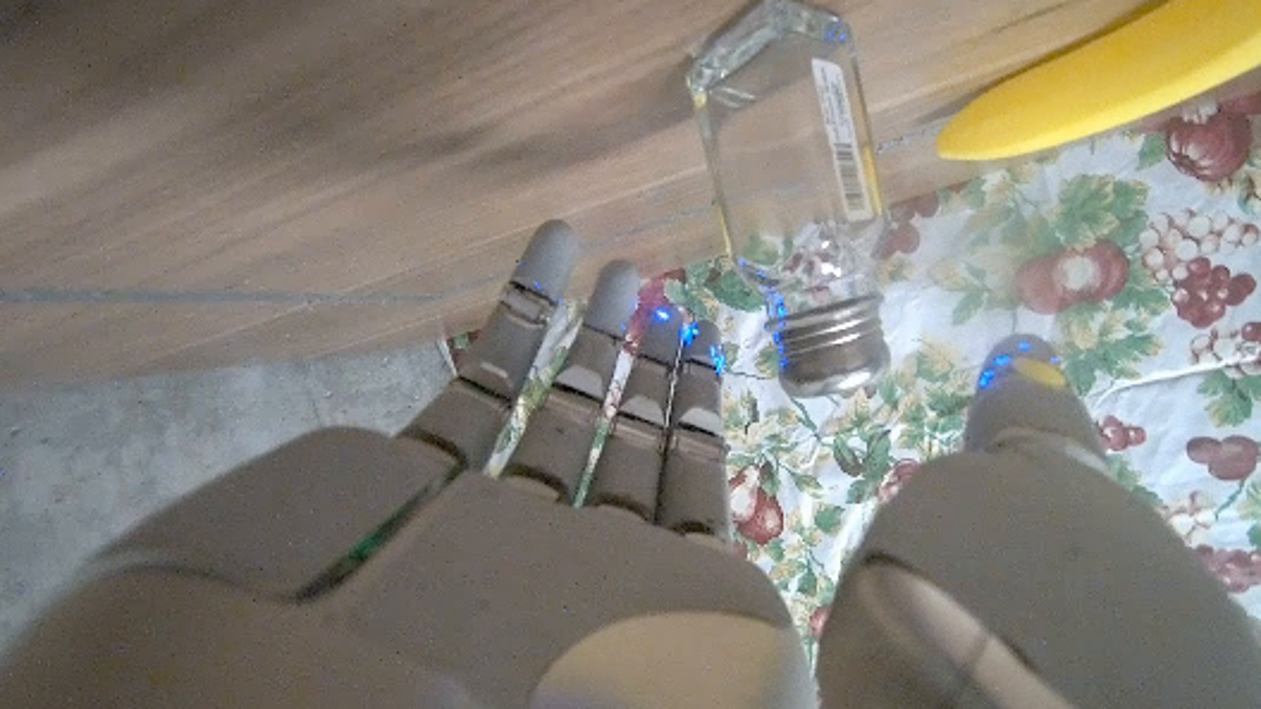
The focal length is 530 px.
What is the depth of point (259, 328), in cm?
35.4
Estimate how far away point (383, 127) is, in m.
0.149
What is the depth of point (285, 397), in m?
0.533
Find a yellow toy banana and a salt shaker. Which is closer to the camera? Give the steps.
Yellow toy banana: at (1183, 39), depth ≈ 19.9 cm
Salt shaker: at (784, 194), depth ≈ 14.0 cm
Depths: 14.0 < 19.9
Closer: salt shaker
